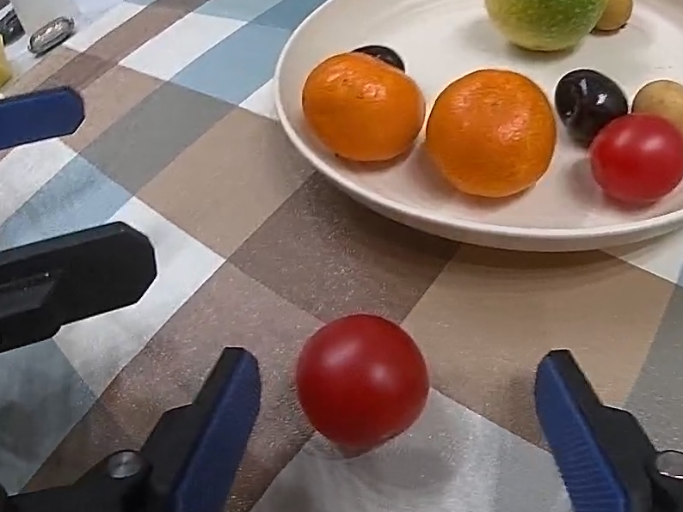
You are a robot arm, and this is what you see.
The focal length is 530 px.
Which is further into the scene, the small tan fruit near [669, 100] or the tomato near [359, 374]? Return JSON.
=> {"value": "small tan fruit"}
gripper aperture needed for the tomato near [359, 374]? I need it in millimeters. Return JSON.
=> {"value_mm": 29}
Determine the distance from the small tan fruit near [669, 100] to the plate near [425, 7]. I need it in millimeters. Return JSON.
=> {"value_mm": 140}
